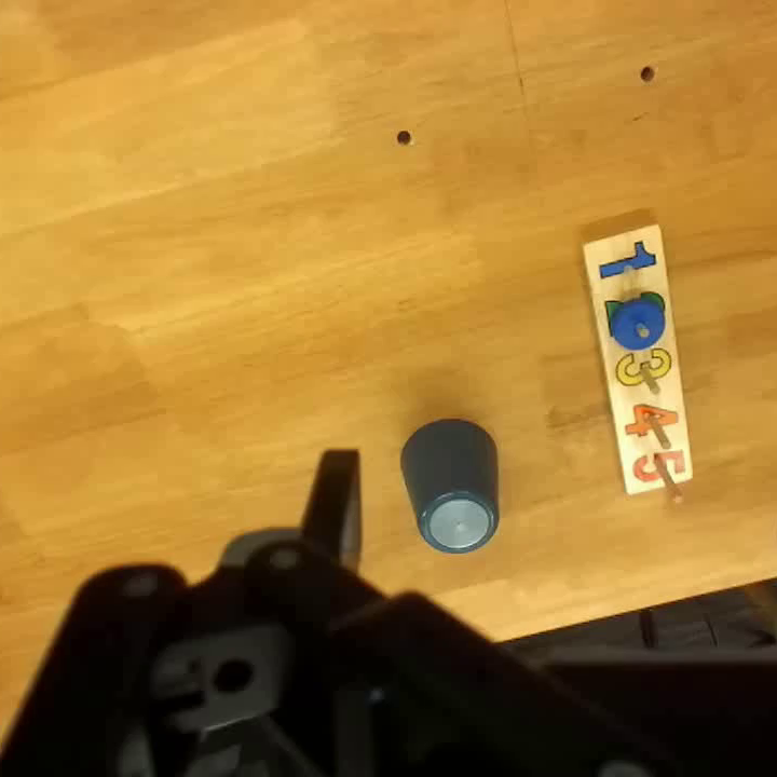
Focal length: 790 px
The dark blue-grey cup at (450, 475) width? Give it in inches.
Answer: Close to 2.7 in.
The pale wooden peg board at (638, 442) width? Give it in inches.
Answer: Close to 2.2 in.
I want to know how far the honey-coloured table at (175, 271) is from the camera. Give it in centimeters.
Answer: Around 55.8 cm.
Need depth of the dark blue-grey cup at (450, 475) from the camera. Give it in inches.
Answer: Depth: 22.4 in.
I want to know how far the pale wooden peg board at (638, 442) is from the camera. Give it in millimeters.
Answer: 636 mm.
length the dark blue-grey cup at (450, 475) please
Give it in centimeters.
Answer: Around 10.5 cm, longest side.
